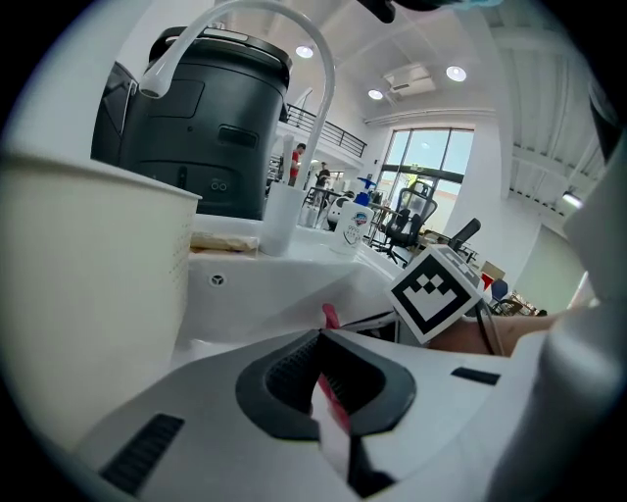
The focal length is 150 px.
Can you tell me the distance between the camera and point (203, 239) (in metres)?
0.182

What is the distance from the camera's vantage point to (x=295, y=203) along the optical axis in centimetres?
20.8

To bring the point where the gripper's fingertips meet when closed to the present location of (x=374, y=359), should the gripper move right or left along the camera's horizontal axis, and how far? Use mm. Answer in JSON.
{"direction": "right", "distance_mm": 21}

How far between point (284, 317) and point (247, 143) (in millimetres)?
501

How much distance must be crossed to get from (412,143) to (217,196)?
6299mm

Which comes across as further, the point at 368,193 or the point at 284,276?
the point at 368,193

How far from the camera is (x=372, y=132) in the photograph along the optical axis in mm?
4872

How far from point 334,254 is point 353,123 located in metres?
6.815

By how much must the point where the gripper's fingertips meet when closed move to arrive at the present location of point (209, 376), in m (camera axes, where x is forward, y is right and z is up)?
(-0.065, -0.054, 0.001)

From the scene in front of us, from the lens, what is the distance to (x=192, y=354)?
16.1 centimetres

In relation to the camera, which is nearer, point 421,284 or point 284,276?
point 421,284

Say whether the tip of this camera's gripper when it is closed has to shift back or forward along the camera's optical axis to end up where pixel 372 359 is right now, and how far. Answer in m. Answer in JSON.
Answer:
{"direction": "back", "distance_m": 0.050}

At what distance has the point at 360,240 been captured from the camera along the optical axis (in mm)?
329

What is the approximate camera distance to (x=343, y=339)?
8.8 cm

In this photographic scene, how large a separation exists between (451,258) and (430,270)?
28mm

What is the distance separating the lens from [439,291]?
0.102m

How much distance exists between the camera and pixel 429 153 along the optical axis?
3.484 meters

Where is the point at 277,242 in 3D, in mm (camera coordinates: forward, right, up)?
(227, -60, 18)

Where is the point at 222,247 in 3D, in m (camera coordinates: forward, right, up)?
(0.197, -0.137, 0.010)

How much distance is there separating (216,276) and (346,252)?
0.256 m

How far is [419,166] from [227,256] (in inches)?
229.37

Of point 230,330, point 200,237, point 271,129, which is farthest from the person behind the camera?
point 271,129

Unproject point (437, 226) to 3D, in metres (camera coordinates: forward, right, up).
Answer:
(3.561, 3.543, 0.799)

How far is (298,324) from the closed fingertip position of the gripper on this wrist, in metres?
0.199

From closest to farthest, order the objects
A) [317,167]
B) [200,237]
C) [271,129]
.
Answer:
[200,237], [271,129], [317,167]

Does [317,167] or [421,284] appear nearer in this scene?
[421,284]

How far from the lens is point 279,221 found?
0.213 meters
